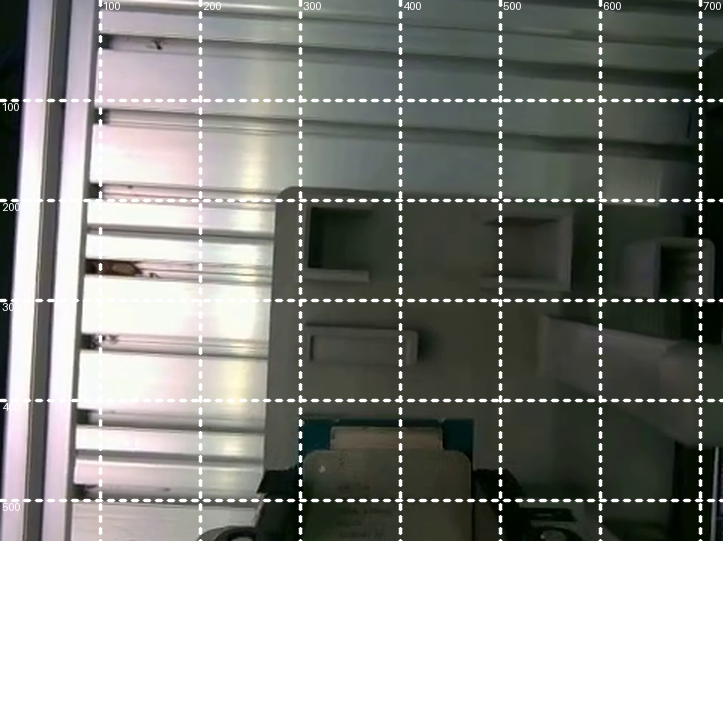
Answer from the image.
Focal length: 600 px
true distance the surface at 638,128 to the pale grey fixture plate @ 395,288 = 158 mm.
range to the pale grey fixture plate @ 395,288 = 308 mm.
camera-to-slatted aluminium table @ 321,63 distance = 312 mm.
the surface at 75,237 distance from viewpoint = 306 mm.
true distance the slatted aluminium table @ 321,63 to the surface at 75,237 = 158 mm.
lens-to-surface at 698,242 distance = 277 mm.
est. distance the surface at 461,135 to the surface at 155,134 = 162 mm.
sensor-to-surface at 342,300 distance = 307 mm.
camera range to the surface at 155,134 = 308 mm.
